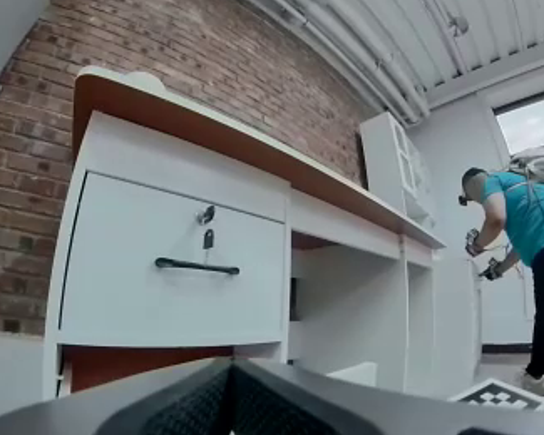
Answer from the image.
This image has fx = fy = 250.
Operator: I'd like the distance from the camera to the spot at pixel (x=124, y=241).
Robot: Around 0.237 metres.
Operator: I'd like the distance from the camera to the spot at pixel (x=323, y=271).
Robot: Around 0.911 metres.
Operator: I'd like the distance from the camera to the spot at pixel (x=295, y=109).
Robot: Around 1.495 metres.
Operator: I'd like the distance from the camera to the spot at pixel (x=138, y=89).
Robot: Around 0.223 metres.
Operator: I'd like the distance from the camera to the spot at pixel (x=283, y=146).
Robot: Around 0.354 metres.
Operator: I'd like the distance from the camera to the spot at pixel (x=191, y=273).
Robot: Around 0.282 metres.
